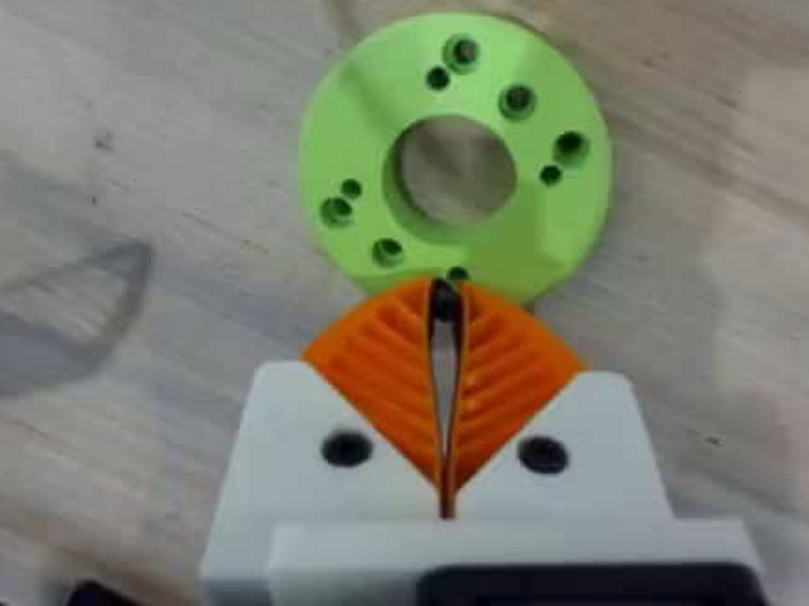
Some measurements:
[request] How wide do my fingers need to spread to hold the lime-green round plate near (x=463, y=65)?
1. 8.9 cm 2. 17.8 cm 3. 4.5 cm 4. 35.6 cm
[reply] 1. 8.9 cm
